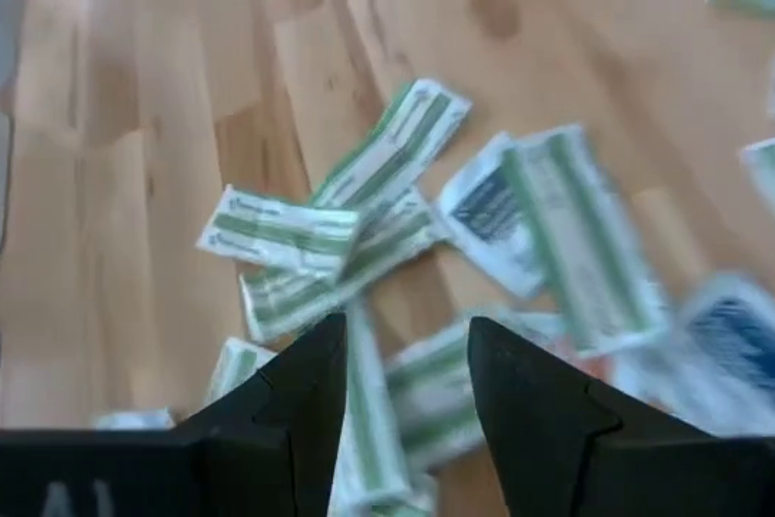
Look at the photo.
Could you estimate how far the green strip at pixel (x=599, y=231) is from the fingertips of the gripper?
100 millimetres
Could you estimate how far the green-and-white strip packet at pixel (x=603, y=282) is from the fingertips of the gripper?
90 millimetres
